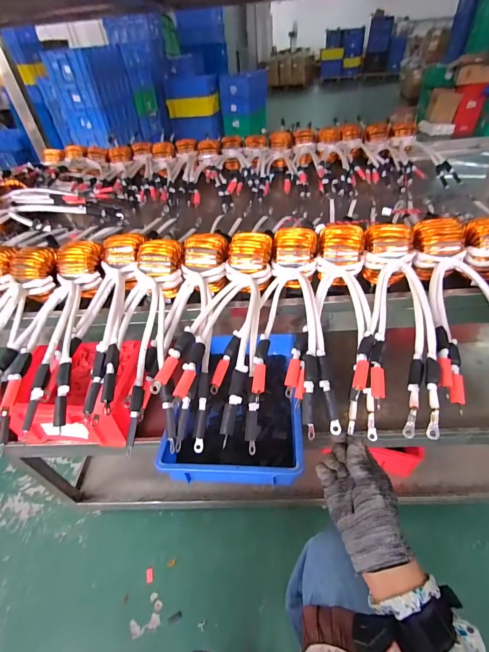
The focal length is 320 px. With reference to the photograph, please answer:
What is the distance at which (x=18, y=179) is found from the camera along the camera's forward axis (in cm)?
81.2

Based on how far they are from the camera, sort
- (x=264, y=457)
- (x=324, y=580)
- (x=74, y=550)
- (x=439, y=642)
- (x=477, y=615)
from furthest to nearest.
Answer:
(x=74, y=550), (x=477, y=615), (x=264, y=457), (x=324, y=580), (x=439, y=642)

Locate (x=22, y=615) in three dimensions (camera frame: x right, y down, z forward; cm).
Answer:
(-68.8, 89.7, 94.2)

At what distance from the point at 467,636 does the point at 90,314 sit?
1.814 feet

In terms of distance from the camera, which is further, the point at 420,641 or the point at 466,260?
the point at 466,260

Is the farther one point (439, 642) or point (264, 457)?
point (264, 457)

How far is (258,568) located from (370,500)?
929 mm

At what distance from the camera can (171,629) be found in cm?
89.6

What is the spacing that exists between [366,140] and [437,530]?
1.241 meters

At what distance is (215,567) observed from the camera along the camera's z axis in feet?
3.338

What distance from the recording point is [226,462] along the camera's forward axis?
0.668m

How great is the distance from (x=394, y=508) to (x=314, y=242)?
353mm

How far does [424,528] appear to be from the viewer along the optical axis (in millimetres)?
1013

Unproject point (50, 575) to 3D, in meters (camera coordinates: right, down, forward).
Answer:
(-0.645, 0.829, 1.017)

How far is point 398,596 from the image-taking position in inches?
11.10

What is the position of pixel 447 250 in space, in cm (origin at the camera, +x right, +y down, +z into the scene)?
(30.1, -11.0, 47.9)

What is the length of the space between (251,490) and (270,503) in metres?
0.079

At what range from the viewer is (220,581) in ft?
3.241

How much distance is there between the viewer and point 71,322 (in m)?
0.430

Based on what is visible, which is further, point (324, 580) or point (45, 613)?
point (45, 613)

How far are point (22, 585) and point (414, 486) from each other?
52.24 inches

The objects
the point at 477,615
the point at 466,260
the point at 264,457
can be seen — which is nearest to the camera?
the point at 466,260

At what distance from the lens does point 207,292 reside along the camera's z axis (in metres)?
0.456
